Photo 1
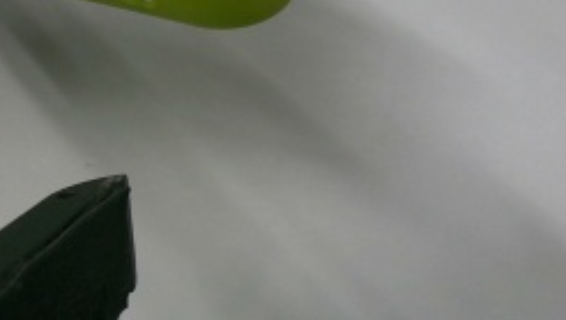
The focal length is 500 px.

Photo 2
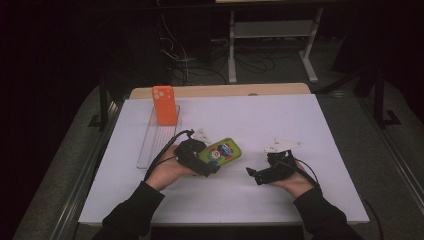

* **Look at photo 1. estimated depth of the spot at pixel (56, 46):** 220 millimetres
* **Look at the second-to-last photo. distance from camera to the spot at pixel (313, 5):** 221 millimetres
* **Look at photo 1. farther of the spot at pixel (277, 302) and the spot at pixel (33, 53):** The spot at pixel (33, 53)
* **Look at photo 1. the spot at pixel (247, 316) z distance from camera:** 146 millimetres
